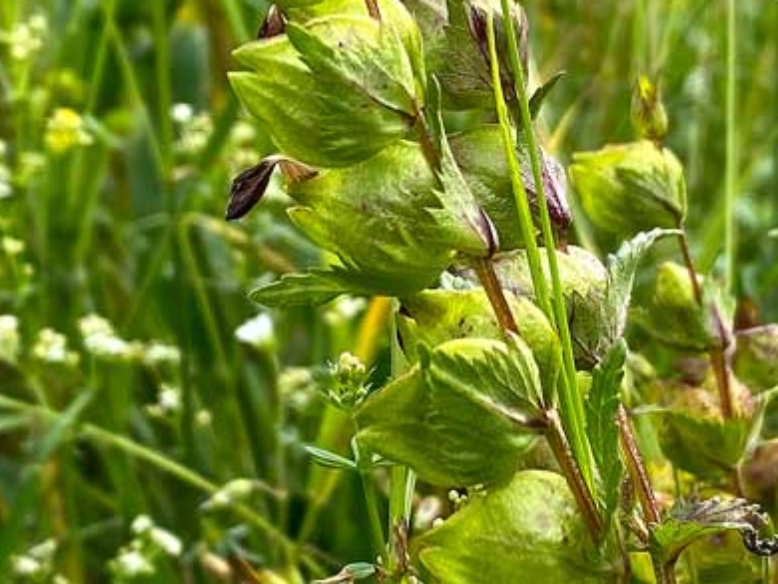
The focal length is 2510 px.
Between the hairy stem @ (x=573, y=473) and the plant stem @ (x=719, y=331), what's closest to the camera?
the hairy stem
